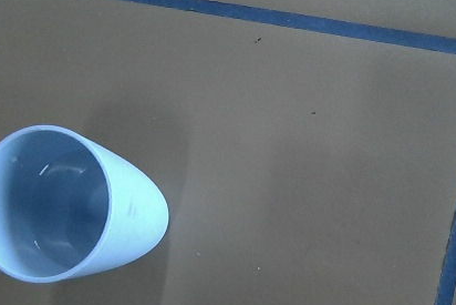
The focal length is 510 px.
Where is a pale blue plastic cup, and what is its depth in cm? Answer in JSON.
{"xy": [63, 211], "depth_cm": 32.8}
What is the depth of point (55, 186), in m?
0.317
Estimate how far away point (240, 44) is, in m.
0.354
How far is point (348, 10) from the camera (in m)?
0.345
